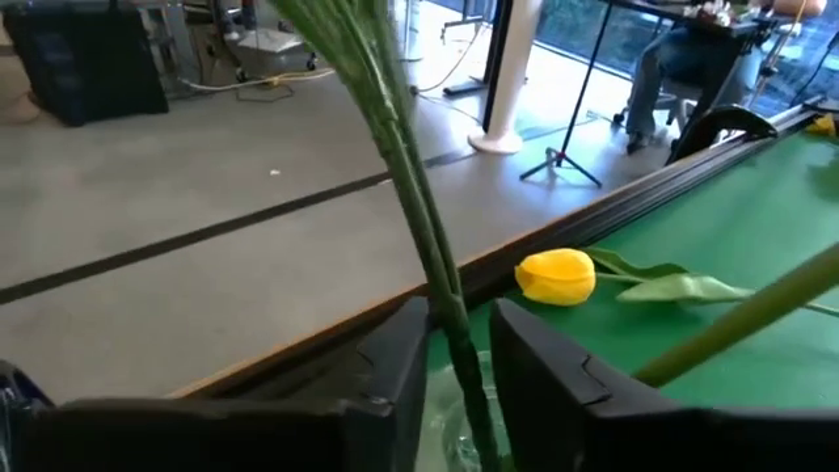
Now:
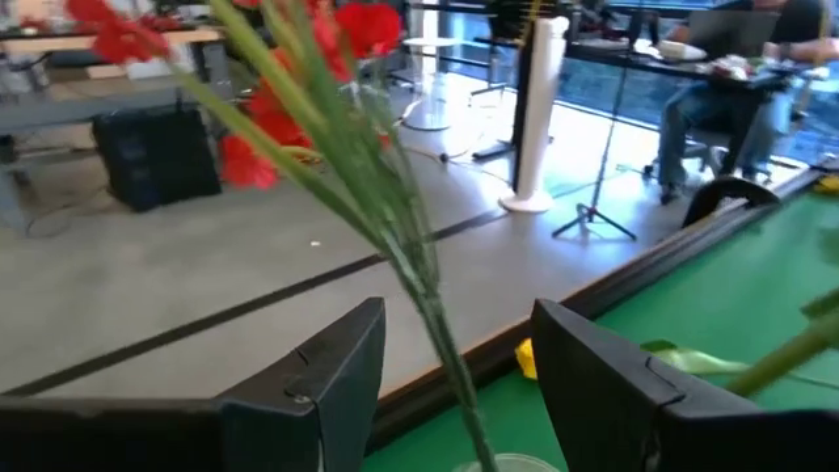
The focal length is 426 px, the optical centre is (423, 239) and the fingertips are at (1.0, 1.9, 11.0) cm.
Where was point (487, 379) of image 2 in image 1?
[476, 302]
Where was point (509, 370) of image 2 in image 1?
[501, 292]
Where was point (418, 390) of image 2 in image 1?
[397, 309]
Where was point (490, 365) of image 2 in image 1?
[476, 287]
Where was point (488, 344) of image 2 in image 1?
[470, 266]
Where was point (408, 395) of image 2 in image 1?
[389, 313]
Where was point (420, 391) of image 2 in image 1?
[396, 310]
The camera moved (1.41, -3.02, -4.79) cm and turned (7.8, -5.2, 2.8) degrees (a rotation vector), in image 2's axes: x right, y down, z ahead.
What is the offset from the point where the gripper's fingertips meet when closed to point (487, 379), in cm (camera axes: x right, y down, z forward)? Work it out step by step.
In image 1: (476, 302)
Lens distortion: small
Without the rotation = (476, 302) rotated by (-7.8, 5.2, -2.8) degrees = (523, 361)
Disparity in x = 523 − 487 = 36 px
Pixels from centre = 523 − 423 = 100 px
Depth = (focal length × move right − pixels from centre × move ahead) / disparity = (426 × 1.41 − 100 × (-4.79)) / 36 = (600.66 − (-479)) / 36 = 1079.66 / 36 = 30.0 cm
Right of the camera = (x − centre x) × depth / focal length = (487 − 423) × 30.0 / 426 = 4.5 cm
Down from the camera = (y − centre y) × depth / focal length = (379 − 239) × 30.0 / 426 = 9.9 cm
From the fingertips = (right, down, depth) − fingertips = (4.5, 9.9, 30.0) − (1.0, 1.9, 11.0) = (3.5, 8.0, 19.0) cm
Between the fingers? no
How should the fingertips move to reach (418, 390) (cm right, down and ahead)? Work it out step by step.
In image 1: (397, 309)
Lens distortion: small
Without the rotation = (397, 309) rotated by (-7.8, 5.2, -2.8) degrees = (441, 370)
Disparity in x = 441 − 418 = 23 px
Pixels from centre = 441 − 423 = 18 px
Depth = (focal length × move right − pixels from centre × move ahead) / disparity = (426 × 1.41 − 18 × (-4.79)) / 23 = (600.66 − (-86.22)) / 23 = 686.88 / 23 = 29.9 cm
Right of the camera = (x − centre x) × depth / focal length = (418 − 423) × 29.9 / 426 = -0.4 cm
Down from the camera = (y − centre y) × depth / focal length = (390 − 239) × 29.9 / 426 = 10.6 cm
From the fingertips = (right, down, depth) − fingertips = (-0.4, 10.6, 29.9) − (1.0, 1.9, 11.0) = (-1.4, 8.7, 18.9) cm
Between the fingers? no
